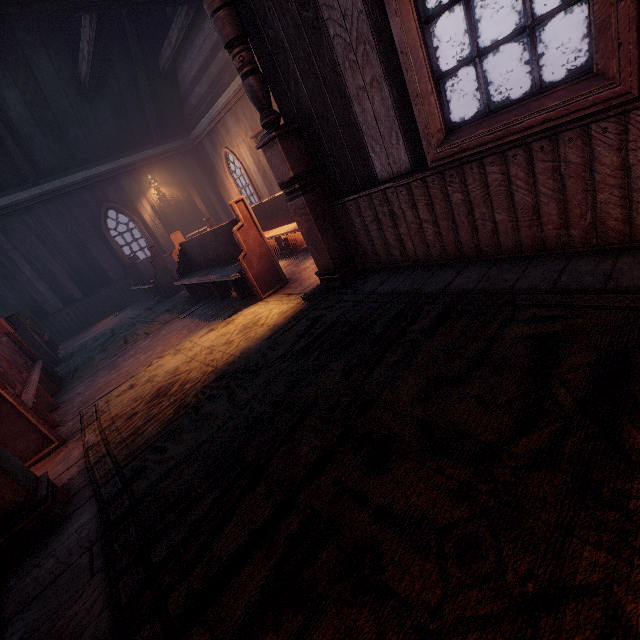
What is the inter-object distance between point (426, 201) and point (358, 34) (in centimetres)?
135

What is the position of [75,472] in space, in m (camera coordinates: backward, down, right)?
(-2.59, 1.24, -1.98)

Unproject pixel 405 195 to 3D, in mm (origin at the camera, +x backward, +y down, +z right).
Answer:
(-2895, -1126, 773)

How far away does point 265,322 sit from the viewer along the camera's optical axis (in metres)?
3.58

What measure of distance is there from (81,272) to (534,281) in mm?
12223

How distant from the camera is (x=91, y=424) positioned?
3.24 meters

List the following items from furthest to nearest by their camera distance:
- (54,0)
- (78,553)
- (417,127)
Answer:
(54,0) > (417,127) > (78,553)

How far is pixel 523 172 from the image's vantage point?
2.19 metres

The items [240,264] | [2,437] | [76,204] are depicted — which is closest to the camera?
[2,437]

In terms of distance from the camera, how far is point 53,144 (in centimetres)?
924

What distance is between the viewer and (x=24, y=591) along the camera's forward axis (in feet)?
5.65

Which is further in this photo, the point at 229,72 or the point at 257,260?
the point at 229,72

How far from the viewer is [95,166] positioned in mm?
10367

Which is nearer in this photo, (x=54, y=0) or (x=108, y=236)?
(x=54, y=0)

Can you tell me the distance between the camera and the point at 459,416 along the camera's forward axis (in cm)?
146

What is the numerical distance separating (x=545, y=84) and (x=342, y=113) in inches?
1096

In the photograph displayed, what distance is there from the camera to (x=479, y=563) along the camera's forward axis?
979 millimetres

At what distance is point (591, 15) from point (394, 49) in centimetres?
117

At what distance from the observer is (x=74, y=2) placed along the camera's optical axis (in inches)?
233

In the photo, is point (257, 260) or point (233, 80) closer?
point (257, 260)

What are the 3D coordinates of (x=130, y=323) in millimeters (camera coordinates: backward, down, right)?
(-7352, 80, -4354)

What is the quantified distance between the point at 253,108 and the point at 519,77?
42253 mm

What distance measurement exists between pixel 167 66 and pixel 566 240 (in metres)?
12.1
